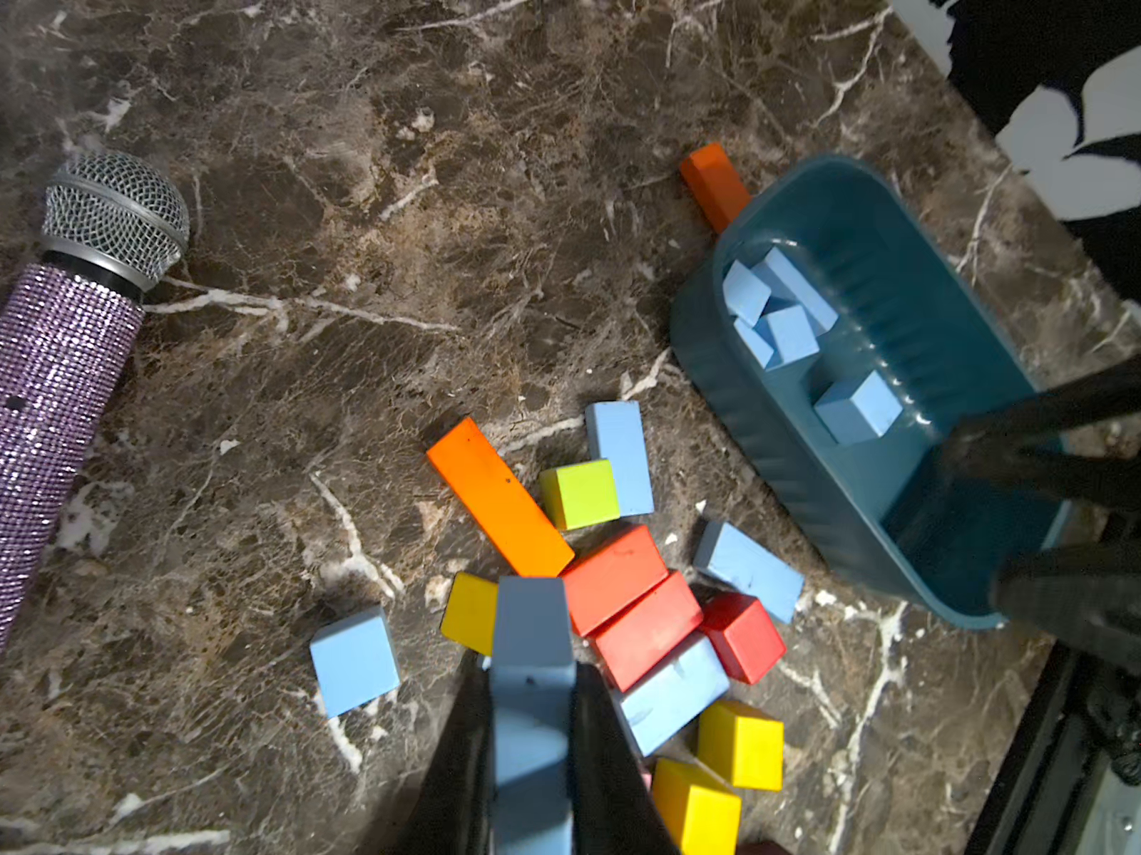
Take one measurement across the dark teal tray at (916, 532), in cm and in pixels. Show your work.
True span ≈ 16.4 cm
Opposite edges: (772, 487), (992, 323)
Apparent span = √((992 - 772)² + (487 - 323)²) = 274 px
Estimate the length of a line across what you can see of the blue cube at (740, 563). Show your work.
True span ≈ 6.5 cm
Opposite edges: (701, 538), (797, 601)
Apparent span = √((797 - 701)² + (601 - 538)²) = 115 px
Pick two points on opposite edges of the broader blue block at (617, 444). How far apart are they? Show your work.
True span ≈ 5.9 cm
Opposite edges: (611, 402), (627, 515)
Apparent span = √((627 - 611)² + (515 - 402)²) = 114 px
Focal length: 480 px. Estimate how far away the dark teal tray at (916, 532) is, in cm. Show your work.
Distance = focal length × true span / apparent span = 480 × 16.4 / 274 = 28.7 cm
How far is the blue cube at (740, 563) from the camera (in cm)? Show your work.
Distance = focal length × true span / apparent span = 480 × 6.5 / 115 = 27.1 cm
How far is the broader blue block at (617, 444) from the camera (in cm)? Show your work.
Distance = focal length × true span / apparent span = 480 × 5.9 / 114 = 24.8 cm
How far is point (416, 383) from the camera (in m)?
0.259
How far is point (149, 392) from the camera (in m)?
0.226
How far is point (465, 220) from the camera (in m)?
0.285
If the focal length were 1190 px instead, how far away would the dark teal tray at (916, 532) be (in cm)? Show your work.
Distance = focal length × true span / apparent span = 1190 × 16.4 / 274 = 71.2 cm
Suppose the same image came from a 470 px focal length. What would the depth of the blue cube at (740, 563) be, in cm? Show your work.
Distance = focal length × true span / apparent span = 470 × 6.5 / 115 = 26.6 cm
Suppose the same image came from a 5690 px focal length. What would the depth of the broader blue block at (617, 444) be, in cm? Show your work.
Distance = focal length × true span / apparent span = 5690 × 5.9 / 114 = 294.5 cm
